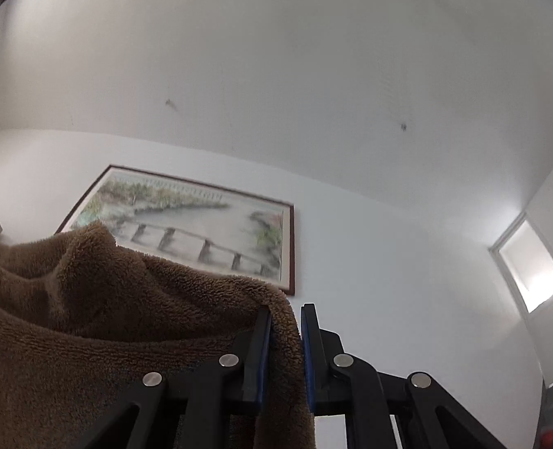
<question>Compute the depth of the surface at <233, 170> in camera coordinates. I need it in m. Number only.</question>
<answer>1.71</answer>
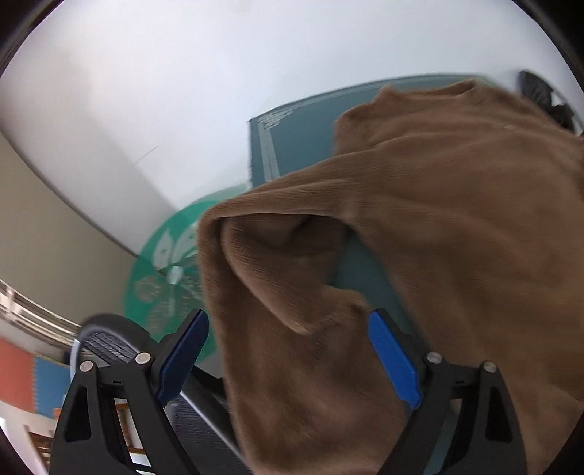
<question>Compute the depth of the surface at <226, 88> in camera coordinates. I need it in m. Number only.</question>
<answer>0.43</answer>
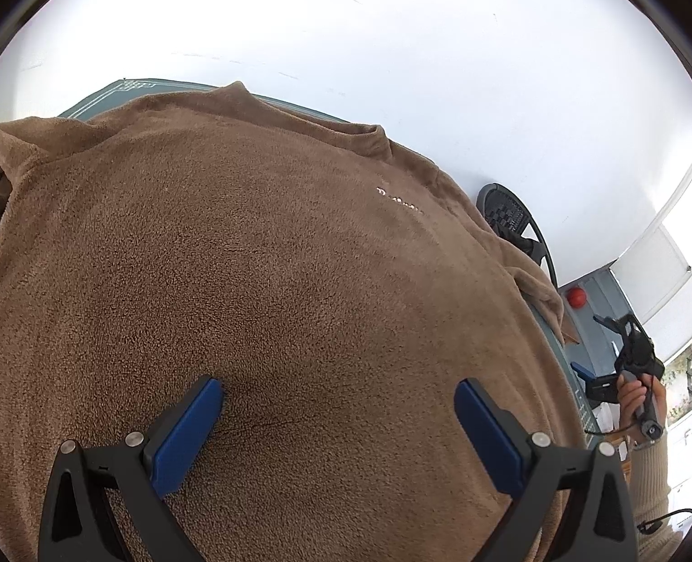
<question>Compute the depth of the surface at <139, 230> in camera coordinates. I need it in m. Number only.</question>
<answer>0.13</answer>
